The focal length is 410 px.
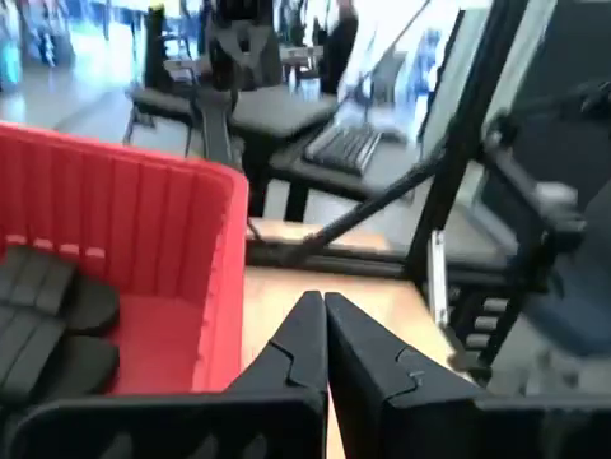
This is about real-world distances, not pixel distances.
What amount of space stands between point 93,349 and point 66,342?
2.8cm

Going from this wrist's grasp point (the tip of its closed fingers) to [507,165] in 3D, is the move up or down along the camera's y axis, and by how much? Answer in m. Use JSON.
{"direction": "up", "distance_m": 0.150}

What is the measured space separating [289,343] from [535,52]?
4101 mm

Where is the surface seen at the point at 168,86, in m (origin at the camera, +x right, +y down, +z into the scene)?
(-0.363, -0.379, 1.074)

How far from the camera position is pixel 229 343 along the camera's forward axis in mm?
242

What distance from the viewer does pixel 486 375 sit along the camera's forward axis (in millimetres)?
574

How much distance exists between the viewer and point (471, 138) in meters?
0.64

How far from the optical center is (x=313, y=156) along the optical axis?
1.02 metres

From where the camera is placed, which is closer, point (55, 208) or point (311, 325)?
point (311, 325)

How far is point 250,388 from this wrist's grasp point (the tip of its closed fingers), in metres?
0.05

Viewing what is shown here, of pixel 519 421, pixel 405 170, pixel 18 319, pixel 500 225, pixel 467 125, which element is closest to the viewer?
pixel 519 421

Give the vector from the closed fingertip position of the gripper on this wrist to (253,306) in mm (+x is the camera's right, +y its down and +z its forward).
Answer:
(-80, 92, 485)

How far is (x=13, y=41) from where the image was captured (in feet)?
13.93

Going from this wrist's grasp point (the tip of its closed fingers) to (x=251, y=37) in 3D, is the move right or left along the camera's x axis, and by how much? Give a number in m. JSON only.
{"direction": "left", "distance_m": 0.062}

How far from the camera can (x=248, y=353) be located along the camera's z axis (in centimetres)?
51.3

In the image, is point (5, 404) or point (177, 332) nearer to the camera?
point (5, 404)

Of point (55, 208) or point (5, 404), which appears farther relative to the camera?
point (55, 208)

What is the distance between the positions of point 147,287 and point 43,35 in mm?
5935

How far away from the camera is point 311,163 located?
1016 mm

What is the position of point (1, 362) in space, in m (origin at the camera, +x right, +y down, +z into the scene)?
(-0.277, 0.121, 0.358)

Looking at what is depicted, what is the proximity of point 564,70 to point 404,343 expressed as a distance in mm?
3778

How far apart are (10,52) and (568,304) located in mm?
5254

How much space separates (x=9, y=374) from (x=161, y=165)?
258 millimetres

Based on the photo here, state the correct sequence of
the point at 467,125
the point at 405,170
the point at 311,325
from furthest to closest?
1. the point at 405,170
2. the point at 467,125
3. the point at 311,325

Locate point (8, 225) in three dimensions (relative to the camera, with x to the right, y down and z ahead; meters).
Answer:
(-0.365, -0.006, 0.484)

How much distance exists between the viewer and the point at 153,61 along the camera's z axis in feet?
3.48

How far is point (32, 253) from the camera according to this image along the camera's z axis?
47.2cm
